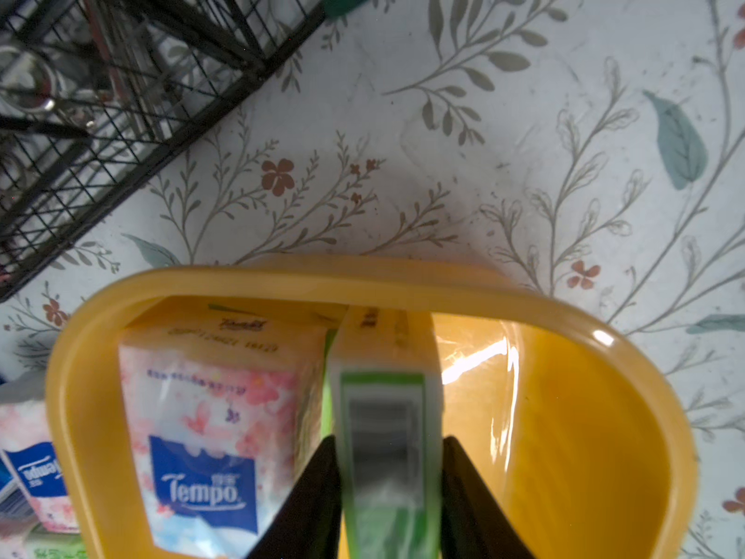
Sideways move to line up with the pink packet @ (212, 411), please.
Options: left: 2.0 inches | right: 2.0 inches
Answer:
left: 2.0 inches
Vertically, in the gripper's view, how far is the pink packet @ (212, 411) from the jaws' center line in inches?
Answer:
Up: 0.7 inches
